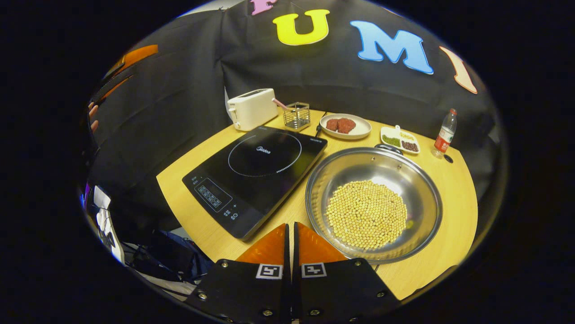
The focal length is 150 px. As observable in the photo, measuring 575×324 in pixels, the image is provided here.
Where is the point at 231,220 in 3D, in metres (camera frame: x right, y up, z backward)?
(-0.099, -0.107, -0.218)

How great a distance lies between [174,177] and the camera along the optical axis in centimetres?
38.2

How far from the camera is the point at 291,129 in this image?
0.543 m

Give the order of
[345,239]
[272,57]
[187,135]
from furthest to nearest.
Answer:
[187,135], [272,57], [345,239]

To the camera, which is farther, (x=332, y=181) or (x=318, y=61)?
(x=318, y=61)

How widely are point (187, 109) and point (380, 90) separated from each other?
117.4cm

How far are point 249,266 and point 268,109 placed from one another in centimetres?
64.1

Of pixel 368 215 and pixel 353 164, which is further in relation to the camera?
pixel 353 164

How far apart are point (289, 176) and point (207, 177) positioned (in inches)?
7.63

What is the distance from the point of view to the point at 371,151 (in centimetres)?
29.2

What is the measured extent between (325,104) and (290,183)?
59.7 cm

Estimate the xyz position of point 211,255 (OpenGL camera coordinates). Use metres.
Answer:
(-0.149, -0.198, -0.198)

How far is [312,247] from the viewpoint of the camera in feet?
0.305

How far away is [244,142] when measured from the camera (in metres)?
0.421

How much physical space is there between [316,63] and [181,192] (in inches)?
32.21

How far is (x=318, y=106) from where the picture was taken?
712 mm

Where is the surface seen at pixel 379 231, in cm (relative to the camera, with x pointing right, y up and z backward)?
(17.0, -14.0, -20.3)

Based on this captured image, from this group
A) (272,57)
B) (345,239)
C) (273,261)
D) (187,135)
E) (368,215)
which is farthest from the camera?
(187,135)

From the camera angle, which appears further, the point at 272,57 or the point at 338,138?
the point at 272,57

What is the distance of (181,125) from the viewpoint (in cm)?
78.0

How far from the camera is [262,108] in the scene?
1.842 feet

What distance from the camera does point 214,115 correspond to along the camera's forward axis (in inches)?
37.15

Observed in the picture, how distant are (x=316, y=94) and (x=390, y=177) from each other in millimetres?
607
